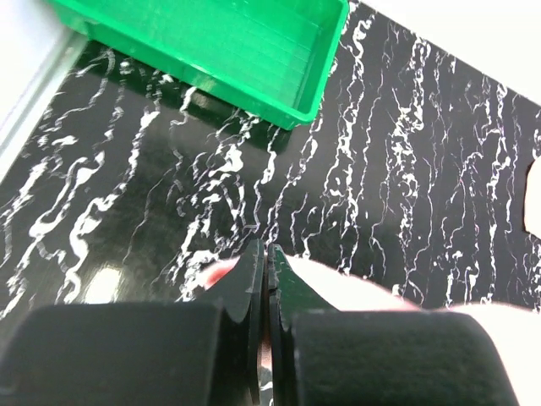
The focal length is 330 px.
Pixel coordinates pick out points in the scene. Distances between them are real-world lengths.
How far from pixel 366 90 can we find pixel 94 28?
42.1cm

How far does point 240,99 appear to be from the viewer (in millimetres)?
449

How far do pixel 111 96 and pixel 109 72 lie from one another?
35mm

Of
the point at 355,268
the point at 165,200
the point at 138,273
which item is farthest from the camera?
the point at 355,268

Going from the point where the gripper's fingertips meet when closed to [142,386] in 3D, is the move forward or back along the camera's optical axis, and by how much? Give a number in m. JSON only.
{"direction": "back", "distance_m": 0.115}

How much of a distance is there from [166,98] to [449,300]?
0.53 metres

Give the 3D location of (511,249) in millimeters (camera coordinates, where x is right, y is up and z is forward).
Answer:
(436, -80, 592)

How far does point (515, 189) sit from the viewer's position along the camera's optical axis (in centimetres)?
63.4

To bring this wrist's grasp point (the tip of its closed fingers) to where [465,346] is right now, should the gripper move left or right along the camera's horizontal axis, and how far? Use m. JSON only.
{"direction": "right", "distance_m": 0.021}

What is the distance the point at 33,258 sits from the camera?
1.177ft

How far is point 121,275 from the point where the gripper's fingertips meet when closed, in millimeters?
297

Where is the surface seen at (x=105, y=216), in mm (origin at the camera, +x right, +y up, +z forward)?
(-199, -12, 392)

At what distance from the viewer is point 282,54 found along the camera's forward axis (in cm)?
52.9

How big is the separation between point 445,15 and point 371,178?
0.36 m

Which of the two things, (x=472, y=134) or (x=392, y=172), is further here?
(x=472, y=134)

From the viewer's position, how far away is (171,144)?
438 millimetres

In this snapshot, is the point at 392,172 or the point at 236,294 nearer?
the point at 236,294

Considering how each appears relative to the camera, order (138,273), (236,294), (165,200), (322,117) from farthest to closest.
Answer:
1. (322,117)
2. (165,200)
3. (138,273)
4. (236,294)

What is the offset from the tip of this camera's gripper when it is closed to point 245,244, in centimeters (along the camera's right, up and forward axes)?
(-3.3, -3.1, 29.1)

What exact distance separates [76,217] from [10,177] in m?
0.08

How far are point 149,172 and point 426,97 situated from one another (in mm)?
515

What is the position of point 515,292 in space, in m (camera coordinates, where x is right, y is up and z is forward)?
(0.427, -0.151, 0.571)

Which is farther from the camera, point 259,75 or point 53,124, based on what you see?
point 259,75

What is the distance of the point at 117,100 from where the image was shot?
42.8 centimetres

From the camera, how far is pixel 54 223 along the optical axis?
373 millimetres

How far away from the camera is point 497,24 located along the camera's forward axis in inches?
23.45

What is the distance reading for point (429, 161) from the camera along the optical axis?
580 mm
